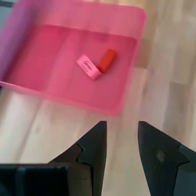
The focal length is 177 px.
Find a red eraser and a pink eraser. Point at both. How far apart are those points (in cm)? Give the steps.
Red eraser: pixel (107, 59), depth ≈ 33.7 cm
Pink eraser: pixel (87, 66), depth ≈ 33.6 cm
Gap across the image ≈ 4.0 cm
Depth gap = 33.7 − 33.6 = 0.1 cm
Straight-line distance = √(gap across the image² + depth gap²) = √(4.0² + 0.1²) = 4.0 cm
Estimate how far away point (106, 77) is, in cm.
33.4
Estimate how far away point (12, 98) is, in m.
0.34
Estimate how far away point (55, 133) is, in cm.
30.9
